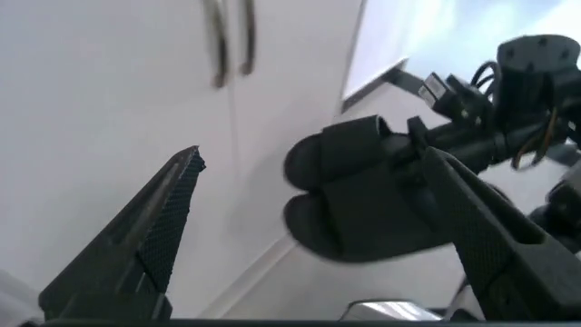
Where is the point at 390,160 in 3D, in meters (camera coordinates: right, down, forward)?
(0.110, -0.009, 0.325)

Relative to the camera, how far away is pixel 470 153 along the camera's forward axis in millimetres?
299

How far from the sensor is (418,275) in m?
0.819

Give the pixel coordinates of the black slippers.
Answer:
[364,200]

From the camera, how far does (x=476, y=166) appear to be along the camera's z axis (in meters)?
0.295

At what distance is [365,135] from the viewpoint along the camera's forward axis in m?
0.343

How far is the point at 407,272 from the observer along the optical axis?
2.708 ft

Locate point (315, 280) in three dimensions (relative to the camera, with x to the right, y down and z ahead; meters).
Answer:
(0.066, 0.286, 0.762)

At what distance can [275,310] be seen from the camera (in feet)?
2.264

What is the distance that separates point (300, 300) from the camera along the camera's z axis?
0.719 meters

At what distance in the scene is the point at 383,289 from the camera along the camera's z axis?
2.575 ft
